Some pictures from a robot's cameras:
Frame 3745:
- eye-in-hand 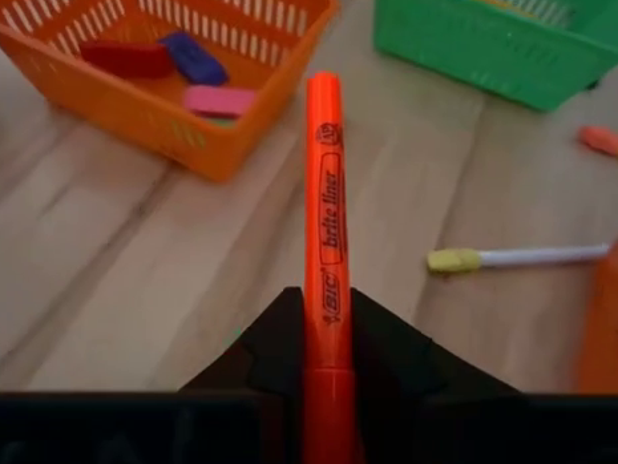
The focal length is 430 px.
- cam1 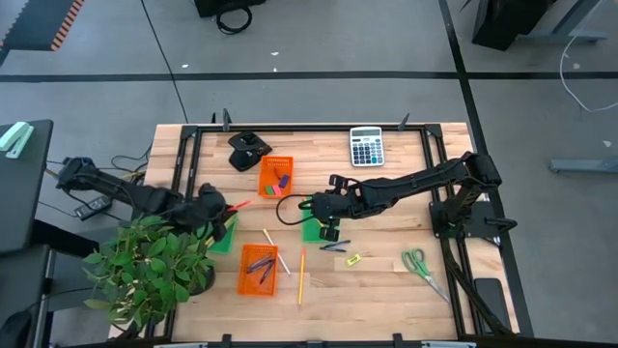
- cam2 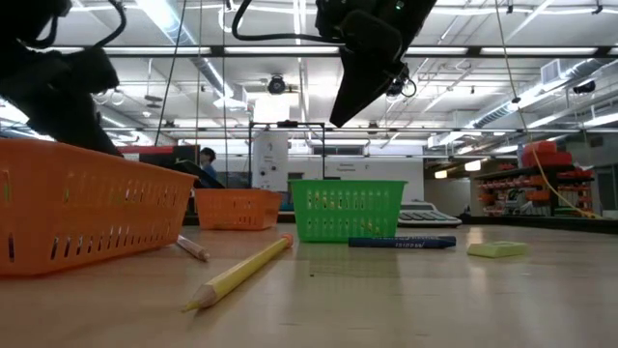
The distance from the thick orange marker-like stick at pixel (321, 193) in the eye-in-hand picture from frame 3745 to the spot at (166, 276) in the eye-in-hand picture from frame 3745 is 0.12 m.
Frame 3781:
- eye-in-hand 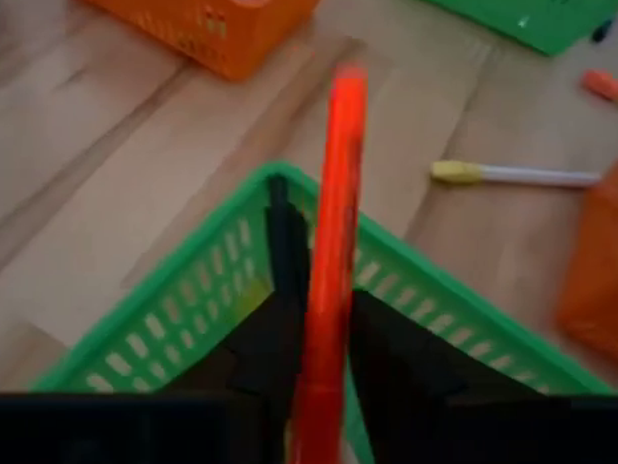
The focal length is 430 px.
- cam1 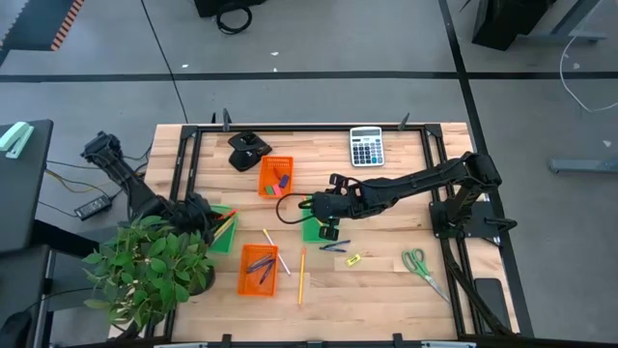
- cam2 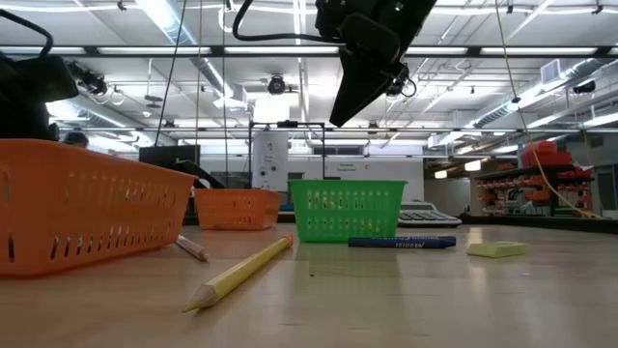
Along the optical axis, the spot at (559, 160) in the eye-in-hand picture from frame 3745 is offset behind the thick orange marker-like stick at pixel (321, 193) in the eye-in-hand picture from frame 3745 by 0.17 m.
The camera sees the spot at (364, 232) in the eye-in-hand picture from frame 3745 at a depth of 0.22 m.
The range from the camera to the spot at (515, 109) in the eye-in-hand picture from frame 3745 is 0.29 m.
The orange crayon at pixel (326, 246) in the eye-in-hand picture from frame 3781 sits 0.09 m from the camera.
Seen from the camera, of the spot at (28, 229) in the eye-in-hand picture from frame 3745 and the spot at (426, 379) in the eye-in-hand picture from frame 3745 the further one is the spot at (28, 229) in the eye-in-hand picture from frame 3745.
